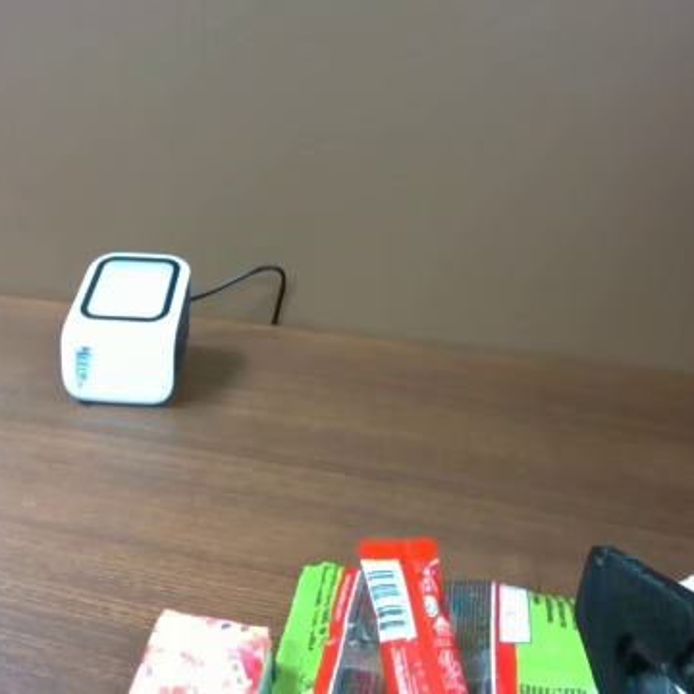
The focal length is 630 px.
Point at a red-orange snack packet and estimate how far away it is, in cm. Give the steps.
Location: (401, 567)
Edges: (378, 625), (445, 610)
Span in pixels = sqrt((445 - 378)^2 + (625 - 610)^2) = 69 px
True span: about 2.8 cm
Distance from the camera = focal length * true span / span in pixels = 630 * 2.8 / 69 = 25.6 cm
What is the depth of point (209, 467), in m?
0.425
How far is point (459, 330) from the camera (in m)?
0.615
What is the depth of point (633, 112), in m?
0.504
